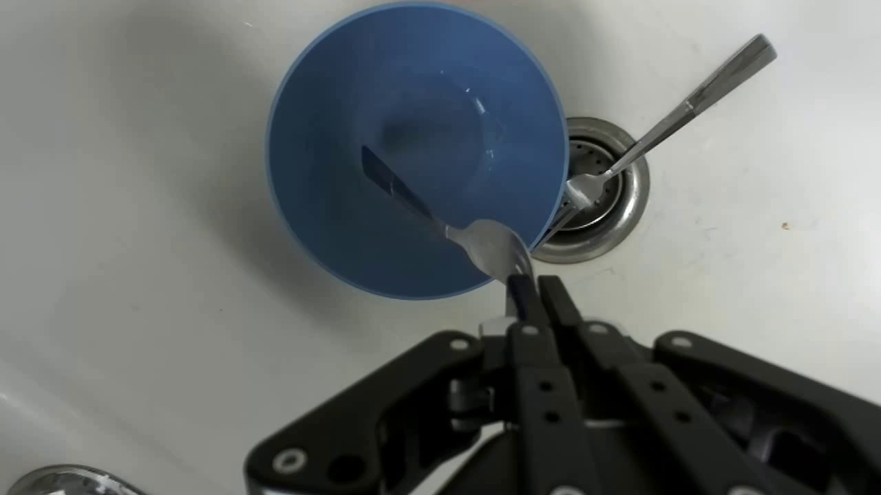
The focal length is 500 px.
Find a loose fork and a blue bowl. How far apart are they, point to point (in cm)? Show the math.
Loose fork: at (654, 137), depth ~ 34.7 cm
Blue bowl: at (325, 137), depth ~ 32.0 cm
Gap across the image ~ 22.0 cm
Depth gap = 34.7 - 32.0 = 2.7 cm
Straight-line distance = sqrt(gap across the image**2 + depth gap**2) = sqrt(22.0**2 + 2.7**2) = 22.2 cm
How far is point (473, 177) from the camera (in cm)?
35.5
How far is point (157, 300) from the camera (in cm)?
25.4
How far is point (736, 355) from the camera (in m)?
0.116
